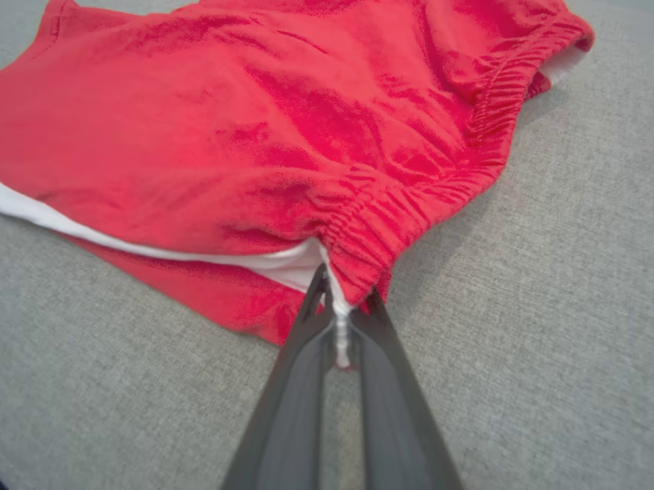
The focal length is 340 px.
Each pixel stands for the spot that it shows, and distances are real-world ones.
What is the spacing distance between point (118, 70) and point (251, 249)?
0.164 meters

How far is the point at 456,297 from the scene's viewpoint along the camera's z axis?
117mm

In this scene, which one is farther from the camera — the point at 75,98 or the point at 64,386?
the point at 75,98

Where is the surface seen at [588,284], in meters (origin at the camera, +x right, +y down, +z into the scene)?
(0.091, 0.014, 0.115)

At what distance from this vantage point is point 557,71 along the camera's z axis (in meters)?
0.155

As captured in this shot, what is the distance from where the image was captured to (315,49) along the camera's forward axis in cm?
17.0

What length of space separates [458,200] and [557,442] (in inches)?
3.02

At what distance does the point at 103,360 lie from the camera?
12.2 centimetres

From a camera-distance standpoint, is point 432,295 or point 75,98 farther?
point 75,98

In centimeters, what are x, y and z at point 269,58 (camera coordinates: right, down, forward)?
(-3.0, -9.7, 17.4)

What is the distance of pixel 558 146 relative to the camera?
0.484ft

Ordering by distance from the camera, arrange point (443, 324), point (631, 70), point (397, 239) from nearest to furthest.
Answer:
point (397, 239) → point (443, 324) → point (631, 70)

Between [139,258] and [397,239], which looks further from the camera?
[139,258]

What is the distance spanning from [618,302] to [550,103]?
4.15 inches

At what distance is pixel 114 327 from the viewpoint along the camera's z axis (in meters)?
0.127

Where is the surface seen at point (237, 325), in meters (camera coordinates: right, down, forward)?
(-0.031, 0.028, 0.119)

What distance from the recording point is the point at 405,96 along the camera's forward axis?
14.7cm

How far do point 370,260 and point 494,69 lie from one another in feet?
0.360

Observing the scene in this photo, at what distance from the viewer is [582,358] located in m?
0.104

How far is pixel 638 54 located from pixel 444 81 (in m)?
0.145

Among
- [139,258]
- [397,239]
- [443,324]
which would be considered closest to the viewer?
[397,239]

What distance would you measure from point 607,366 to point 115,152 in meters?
0.215

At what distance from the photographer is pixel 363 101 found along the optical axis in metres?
0.140
